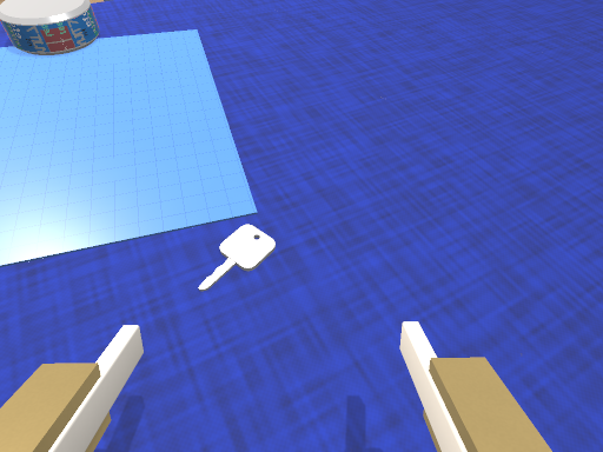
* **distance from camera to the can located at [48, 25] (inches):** 14.0
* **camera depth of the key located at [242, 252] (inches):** 9.0
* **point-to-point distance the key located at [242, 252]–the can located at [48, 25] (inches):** 12.5
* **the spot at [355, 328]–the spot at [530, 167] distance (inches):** 8.0
